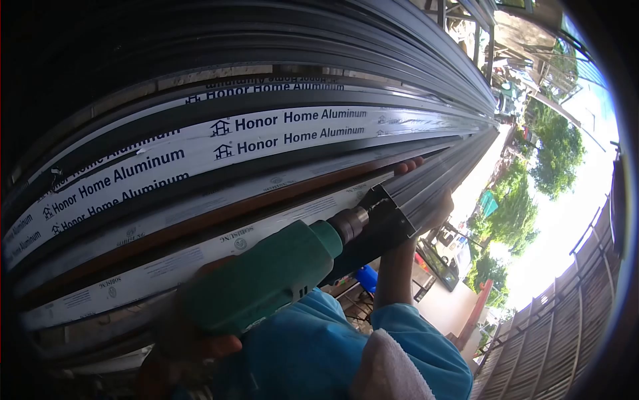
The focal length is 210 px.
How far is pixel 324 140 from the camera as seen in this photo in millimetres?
251

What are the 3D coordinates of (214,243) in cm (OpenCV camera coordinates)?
(-12.2, 4.5, 22.4)

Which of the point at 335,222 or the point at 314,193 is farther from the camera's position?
the point at 314,193

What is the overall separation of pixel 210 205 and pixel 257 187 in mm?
63

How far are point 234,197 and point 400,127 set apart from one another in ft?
0.99

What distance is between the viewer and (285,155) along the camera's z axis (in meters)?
0.26

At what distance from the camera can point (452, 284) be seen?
4148 mm

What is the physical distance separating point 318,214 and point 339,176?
0.210 feet

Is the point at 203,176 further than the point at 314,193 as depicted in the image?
No

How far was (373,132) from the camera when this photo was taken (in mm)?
294

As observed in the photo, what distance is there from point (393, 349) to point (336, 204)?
8.23 inches

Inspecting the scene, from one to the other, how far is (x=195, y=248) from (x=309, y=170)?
0.594 ft

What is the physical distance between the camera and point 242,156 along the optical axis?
199 millimetres

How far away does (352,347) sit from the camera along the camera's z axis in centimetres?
19.7

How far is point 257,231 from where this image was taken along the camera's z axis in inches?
9.83

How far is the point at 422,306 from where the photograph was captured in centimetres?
338.9

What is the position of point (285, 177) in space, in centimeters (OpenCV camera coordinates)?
(-3.9, -3.7, 26.6)

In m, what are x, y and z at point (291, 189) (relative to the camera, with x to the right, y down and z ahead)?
(-0.029, -0.020, 0.255)

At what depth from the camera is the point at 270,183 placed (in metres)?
0.26

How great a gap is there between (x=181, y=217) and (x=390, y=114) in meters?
0.33
